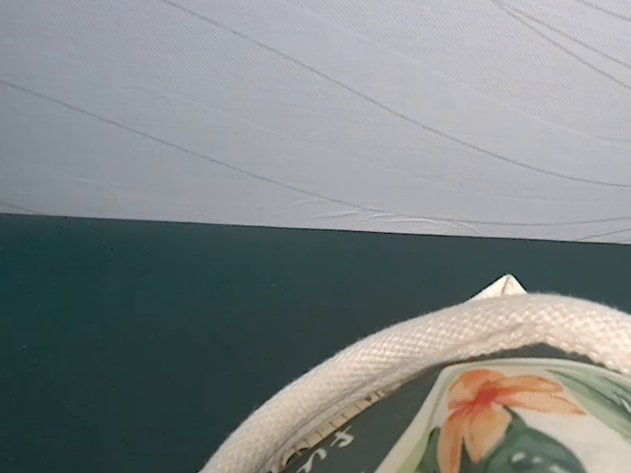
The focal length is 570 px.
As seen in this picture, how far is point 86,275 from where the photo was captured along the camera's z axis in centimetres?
53.8

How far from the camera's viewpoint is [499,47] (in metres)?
0.466

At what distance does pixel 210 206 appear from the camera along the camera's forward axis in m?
0.589

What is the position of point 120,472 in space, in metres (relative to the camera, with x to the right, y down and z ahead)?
(-0.118, 0.143, 0.401)

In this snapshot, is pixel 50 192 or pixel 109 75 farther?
pixel 50 192

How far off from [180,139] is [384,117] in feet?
0.561

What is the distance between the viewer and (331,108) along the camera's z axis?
0.516 metres

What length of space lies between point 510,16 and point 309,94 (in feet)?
0.567

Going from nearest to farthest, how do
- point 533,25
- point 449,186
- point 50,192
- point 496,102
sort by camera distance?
point 533,25 → point 496,102 → point 449,186 → point 50,192

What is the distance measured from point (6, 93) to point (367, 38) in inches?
10.89

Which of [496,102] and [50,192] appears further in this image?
[50,192]

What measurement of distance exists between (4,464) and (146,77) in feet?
0.908

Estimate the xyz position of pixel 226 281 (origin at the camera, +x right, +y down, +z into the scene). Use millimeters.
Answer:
(-68, 38, 530)

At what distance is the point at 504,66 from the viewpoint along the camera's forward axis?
0.474 m

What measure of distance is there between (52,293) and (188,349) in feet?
0.389

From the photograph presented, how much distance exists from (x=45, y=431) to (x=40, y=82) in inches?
9.85

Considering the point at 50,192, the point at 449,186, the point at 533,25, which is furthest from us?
the point at 50,192

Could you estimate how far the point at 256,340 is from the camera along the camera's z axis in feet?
1.573

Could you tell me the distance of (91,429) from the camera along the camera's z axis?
1.404 ft

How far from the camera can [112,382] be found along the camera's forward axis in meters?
0.456

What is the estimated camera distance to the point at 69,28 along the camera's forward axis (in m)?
0.504

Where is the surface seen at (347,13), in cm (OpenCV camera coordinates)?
(3.0, -15.5, 46.8)
